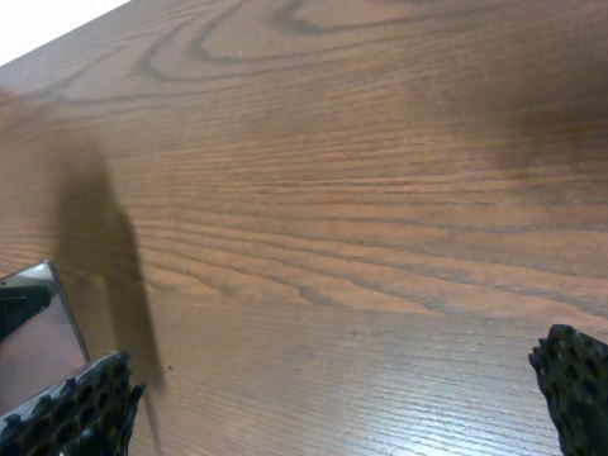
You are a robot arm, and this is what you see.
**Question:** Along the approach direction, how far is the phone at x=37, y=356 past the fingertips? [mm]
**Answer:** Around 177 mm forward.

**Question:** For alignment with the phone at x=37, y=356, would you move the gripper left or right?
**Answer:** Left, judging by the image.

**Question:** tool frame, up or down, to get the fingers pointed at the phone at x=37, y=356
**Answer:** Move down.

